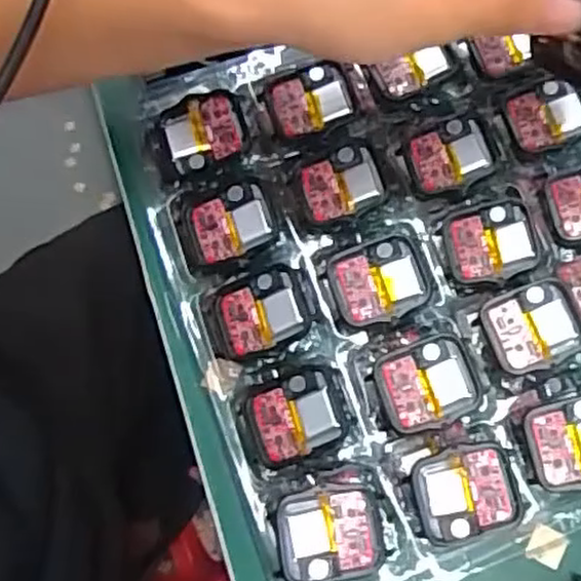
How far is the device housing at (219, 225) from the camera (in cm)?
34.0
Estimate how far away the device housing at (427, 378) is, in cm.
32.0
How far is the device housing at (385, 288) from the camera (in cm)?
33.3
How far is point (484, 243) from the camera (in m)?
0.339
